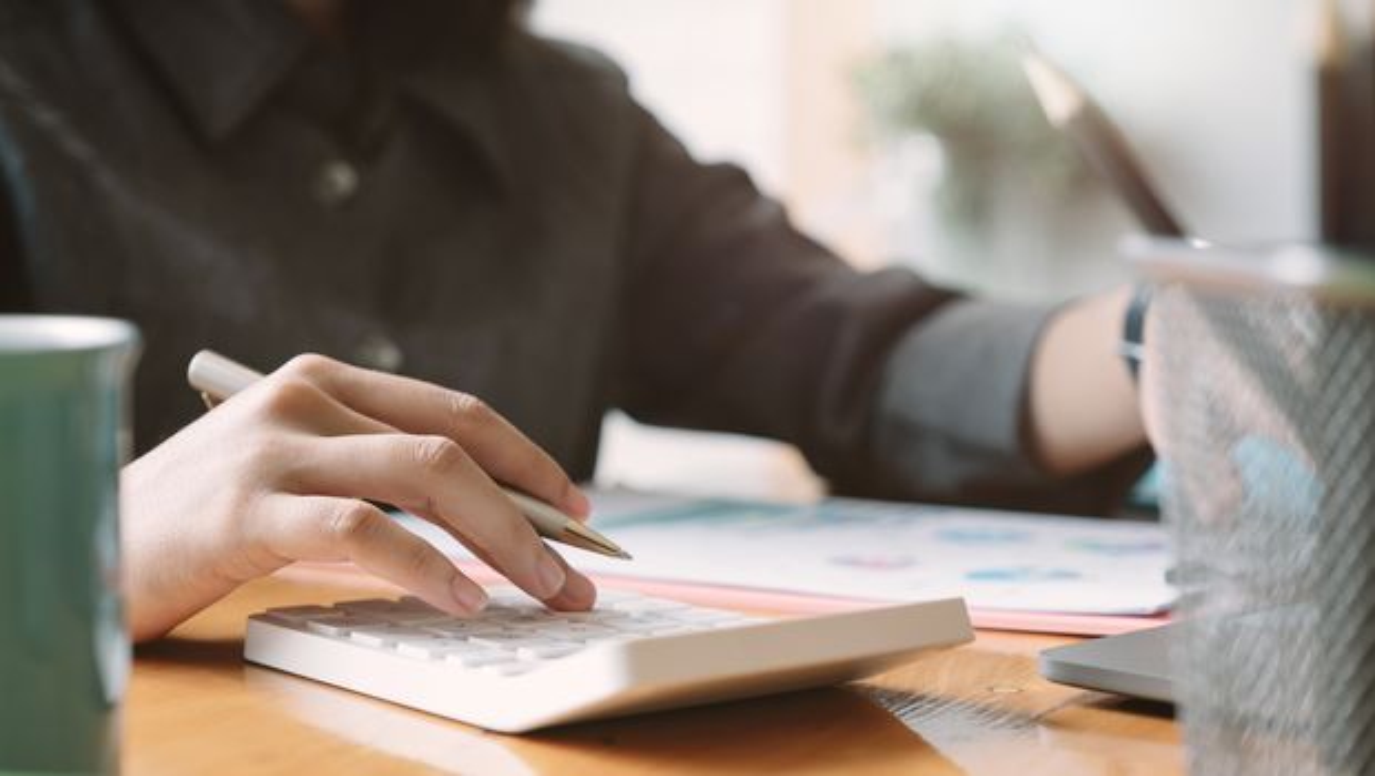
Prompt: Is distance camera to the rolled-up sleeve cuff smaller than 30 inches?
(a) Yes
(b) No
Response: b

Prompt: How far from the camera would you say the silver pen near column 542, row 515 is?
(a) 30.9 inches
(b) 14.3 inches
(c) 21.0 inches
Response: a

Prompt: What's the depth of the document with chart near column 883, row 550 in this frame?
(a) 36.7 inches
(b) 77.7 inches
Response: a

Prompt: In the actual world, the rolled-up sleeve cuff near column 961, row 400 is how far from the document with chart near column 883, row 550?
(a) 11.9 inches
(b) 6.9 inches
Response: a

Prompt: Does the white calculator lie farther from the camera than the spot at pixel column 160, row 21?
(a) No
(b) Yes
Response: a

